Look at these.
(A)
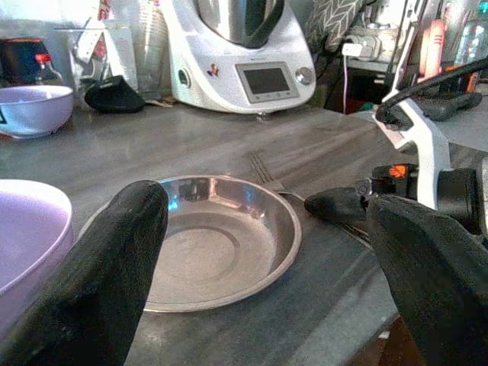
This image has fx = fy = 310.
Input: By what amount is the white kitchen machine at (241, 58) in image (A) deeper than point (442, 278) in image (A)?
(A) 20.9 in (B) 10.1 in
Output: (A)
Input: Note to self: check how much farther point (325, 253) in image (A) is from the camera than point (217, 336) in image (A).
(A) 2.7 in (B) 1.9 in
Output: (A)
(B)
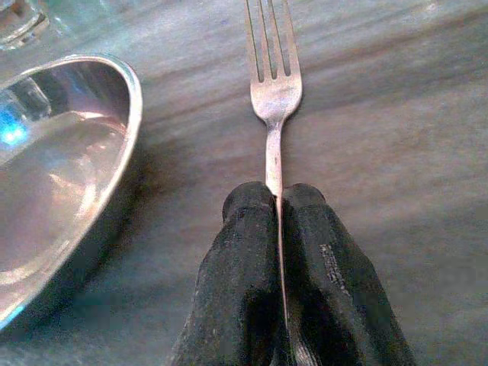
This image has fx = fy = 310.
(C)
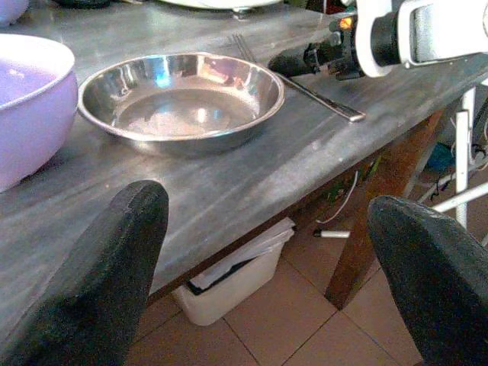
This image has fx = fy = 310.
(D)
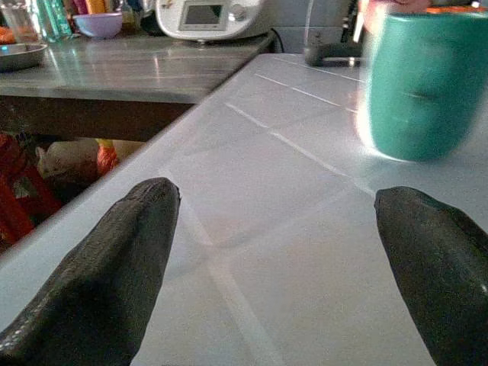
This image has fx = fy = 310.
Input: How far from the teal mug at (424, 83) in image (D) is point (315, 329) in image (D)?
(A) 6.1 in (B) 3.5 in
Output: (A)
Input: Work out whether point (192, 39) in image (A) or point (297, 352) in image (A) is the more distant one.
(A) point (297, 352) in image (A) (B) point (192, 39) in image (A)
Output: (B)
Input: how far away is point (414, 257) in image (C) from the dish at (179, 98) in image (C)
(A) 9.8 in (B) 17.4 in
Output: (A)
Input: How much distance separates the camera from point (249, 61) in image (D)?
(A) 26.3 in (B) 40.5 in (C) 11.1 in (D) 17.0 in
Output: (A)
